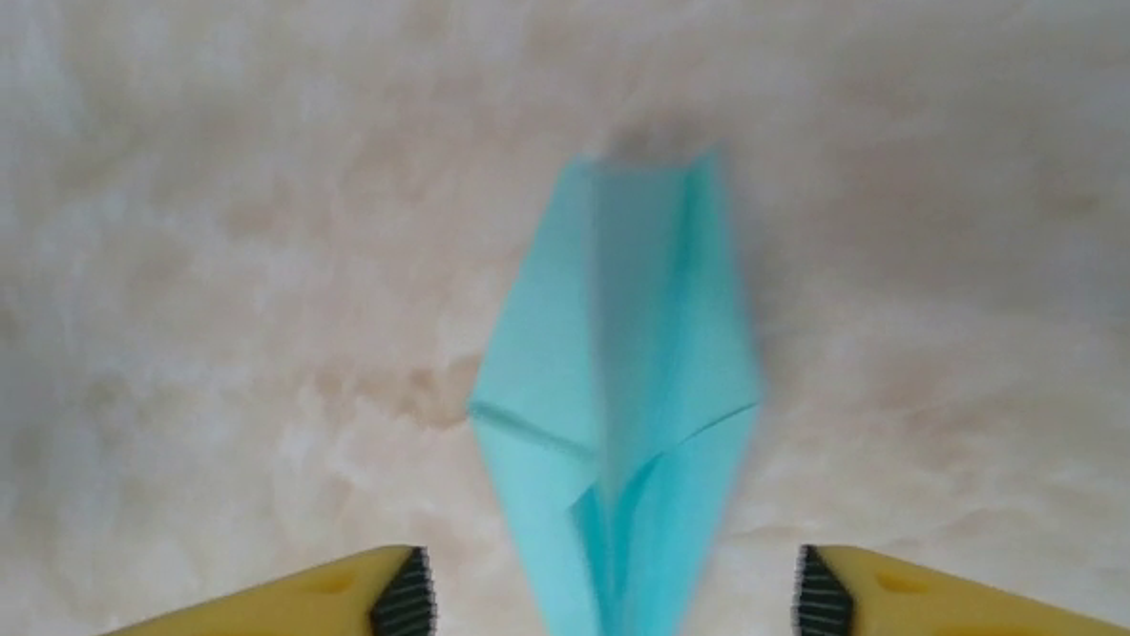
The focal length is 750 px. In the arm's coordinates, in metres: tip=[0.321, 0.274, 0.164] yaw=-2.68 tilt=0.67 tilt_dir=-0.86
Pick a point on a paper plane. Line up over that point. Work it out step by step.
Paper plane: pixel (621, 444)
Spot straight below the gripper: (705, 498)
Error right in the picture ≈ -0.028 m
Error up in the picture ≈ 0.018 m
Picture right, in the arm's axes = (cos(yaw), sin(yaw)) = (cos(-2.68), sin(-2.68)) = (-0.895, -0.445)
Picture up, in the arm's axes = (-sin(yaw), cos(yaw)) = (0.445, -0.895)
Move = error right · picture right + error up · picture up = -0.028 · (-0.895, -0.445) + 0.018 · (0.445, -0.895) = (0.033, -0.004) m
Target = tip + move = (0.321, 0.274) + (0.033, -0.004) = (0.354, 0.270) m
Distance to move = √(0.033² + (-0.004)²) = 0.033 m
Lined up before moving (within 0.02 m)? 0.033 ≥ 0.02, so no
